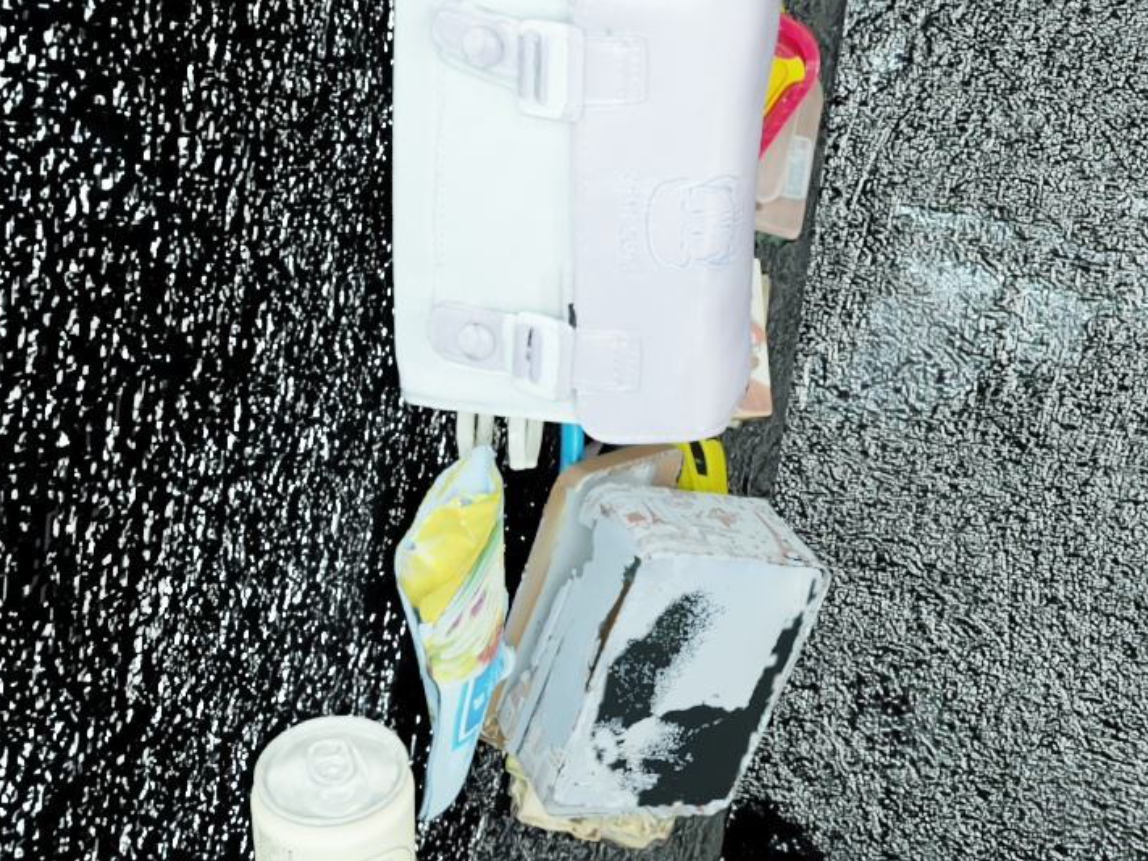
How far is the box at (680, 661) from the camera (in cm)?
86.5
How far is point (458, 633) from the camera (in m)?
0.709
